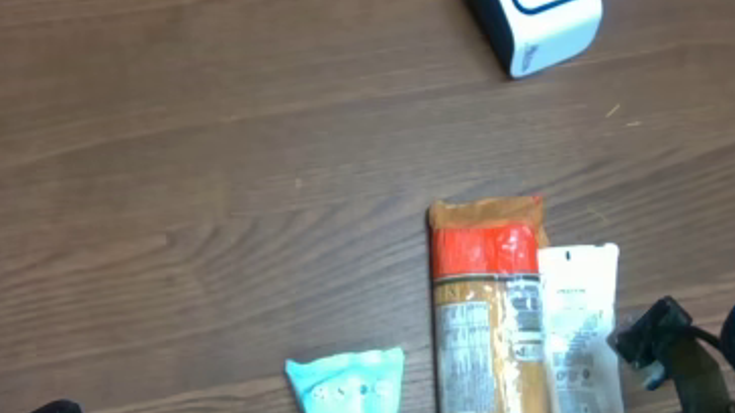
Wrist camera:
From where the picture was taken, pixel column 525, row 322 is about 47.4 centimetres away.
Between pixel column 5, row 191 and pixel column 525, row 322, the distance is 41.5 centimetres.
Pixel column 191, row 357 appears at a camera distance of 50.0 centimetres.
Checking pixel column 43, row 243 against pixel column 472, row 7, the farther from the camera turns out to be pixel column 472, row 7.
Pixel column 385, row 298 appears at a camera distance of 51.7 centimetres.
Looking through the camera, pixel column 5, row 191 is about 54.0 centimetres away.
